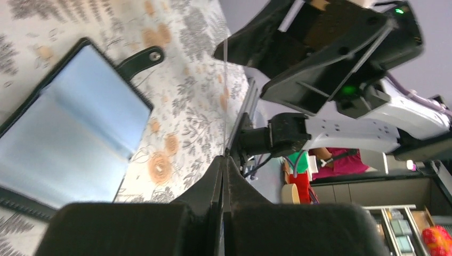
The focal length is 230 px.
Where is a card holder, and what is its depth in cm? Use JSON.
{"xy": [71, 133], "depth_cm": 18.6}
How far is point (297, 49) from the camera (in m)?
0.24
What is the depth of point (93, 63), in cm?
22.2
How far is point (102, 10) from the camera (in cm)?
25.0
